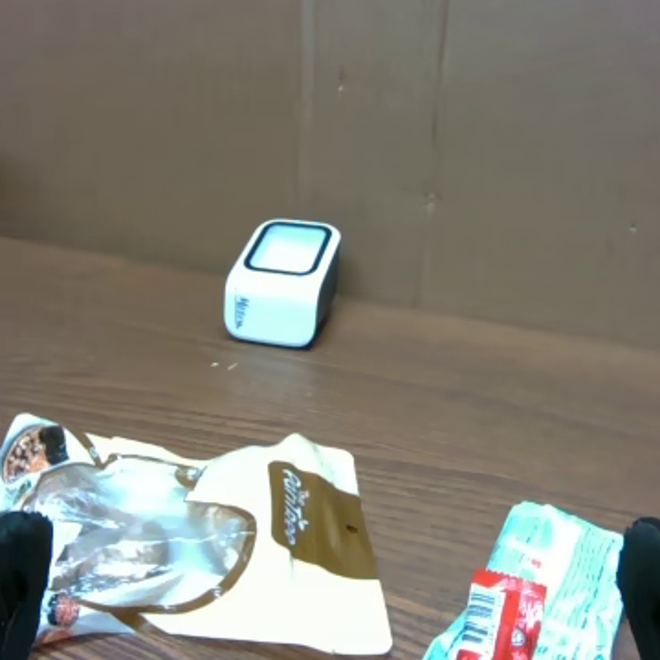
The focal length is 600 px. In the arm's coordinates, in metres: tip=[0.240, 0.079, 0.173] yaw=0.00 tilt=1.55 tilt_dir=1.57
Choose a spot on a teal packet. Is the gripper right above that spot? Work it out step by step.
Teal packet: at (545, 569)
Spot straight below the gripper: below the image
Offset right in the image ≈ 0.109 m
Offset up in the image ≈ 0.143 m
Image right, in the arm's axes = (cos(yaw), sin(yaw)) = (cos(0.00), sin(0.00)) = (1.000, 0.000)
Image up, in the arm's axes = (-sin(yaw), cos(yaw)) = (0.000, 1.000)
Move = offset right × image right + offset up × image up = 0.109 × (1.000, 0.000) + 0.143 × (0.000, 1.000) = (0.109, 0.143) m
New position = tip + move = (0.240, 0.079) + (0.109, 0.143) = (0.349, 0.222) m
Distance to move = √(0.109² + 0.143²) = 0.180 m
Lined up (within 0.02 m)? 0.180 ≥ 0.02, so no
